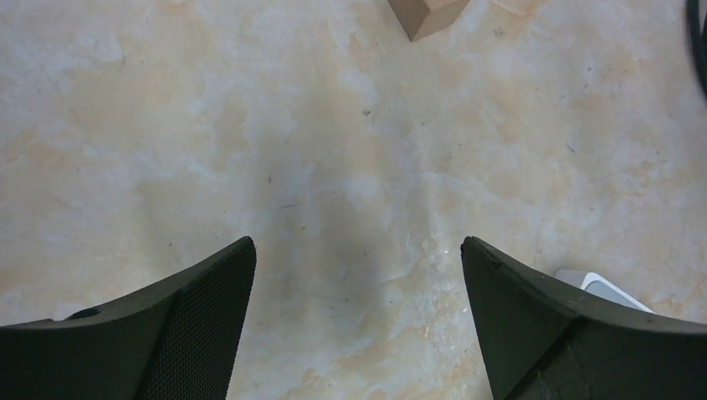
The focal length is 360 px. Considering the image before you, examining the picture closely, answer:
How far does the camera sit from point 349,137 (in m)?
0.194

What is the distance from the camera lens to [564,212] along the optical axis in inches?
8.45

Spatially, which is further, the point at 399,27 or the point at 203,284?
the point at 399,27

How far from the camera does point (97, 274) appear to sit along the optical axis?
6.46 inches

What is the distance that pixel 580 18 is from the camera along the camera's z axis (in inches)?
9.17

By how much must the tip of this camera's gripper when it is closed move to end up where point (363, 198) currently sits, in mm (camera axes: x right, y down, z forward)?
(2, -20, 43)

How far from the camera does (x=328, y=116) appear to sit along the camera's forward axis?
0.193 meters

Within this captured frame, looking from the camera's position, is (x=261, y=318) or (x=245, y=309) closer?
(x=245, y=309)

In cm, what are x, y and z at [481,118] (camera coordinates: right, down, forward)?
(7.2, -4.8, 21.1)

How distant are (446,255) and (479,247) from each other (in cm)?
6.9

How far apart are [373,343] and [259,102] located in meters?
0.138

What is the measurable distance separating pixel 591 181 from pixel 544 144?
0.039 metres

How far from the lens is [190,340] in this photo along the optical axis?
0.295ft

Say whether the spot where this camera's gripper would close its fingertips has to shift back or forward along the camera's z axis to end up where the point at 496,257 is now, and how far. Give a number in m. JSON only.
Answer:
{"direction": "back", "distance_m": 0.032}

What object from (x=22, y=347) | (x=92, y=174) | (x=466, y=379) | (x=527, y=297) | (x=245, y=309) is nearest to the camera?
(x=22, y=347)

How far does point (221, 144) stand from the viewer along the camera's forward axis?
0.594 feet

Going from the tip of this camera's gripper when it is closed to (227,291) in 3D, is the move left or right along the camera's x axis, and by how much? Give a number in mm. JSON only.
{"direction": "left", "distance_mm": 42}

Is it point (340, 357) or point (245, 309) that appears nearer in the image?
point (245, 309)

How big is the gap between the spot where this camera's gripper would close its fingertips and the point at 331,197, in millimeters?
47

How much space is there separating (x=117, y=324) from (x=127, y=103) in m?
0.149

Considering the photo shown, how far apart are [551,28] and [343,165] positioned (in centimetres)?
16.3

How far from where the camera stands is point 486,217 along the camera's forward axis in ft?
0.671

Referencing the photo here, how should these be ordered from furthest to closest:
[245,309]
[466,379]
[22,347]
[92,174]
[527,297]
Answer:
[466,379] > [92,174] > [245,309] > [527,297] > [22,347]

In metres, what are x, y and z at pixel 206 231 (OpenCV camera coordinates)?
(-0.075, 0.015, 0.175)

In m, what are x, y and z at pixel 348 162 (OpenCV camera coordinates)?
(-0.006, -0.020, 0.193)

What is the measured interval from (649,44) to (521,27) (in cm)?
9.8

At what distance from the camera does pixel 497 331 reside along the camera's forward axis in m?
0.111
